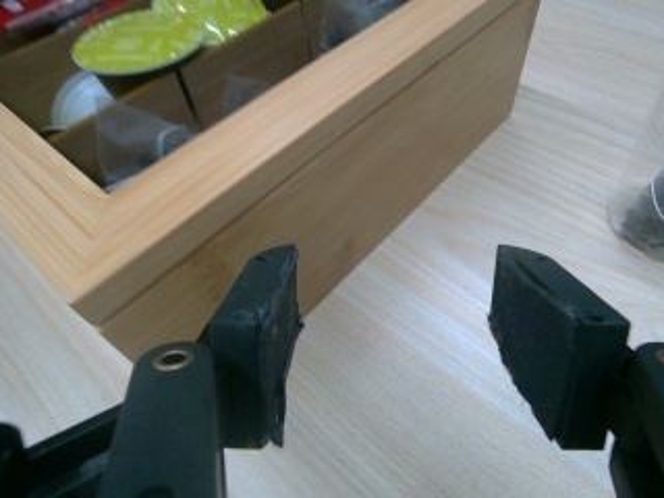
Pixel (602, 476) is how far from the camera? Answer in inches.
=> 6 in
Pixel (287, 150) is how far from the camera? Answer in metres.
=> 0.13 m
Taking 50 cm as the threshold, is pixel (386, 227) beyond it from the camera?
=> No
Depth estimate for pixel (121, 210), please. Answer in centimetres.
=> 12 cm
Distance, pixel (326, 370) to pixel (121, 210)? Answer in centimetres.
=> 10 cm
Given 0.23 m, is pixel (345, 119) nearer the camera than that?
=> Yes
